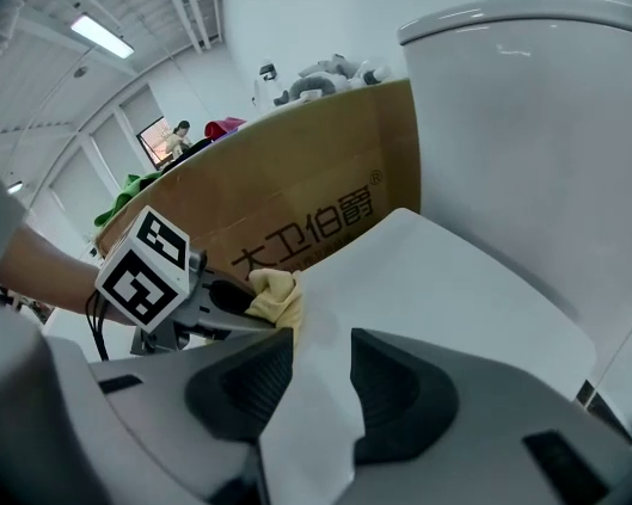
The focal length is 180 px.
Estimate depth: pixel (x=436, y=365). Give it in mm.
Close to 54 millimetres.
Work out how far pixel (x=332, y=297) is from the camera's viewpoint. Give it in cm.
Pixel (x=332, y=297) sits about 25.7 centimetres away.
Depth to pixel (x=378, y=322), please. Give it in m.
Around 0.207 metres.
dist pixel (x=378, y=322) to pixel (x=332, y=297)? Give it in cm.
It comes to 7.5 centimetres.
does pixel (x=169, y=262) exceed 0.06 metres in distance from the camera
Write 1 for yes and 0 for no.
1
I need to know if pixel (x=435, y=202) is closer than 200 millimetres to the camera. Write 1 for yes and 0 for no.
0
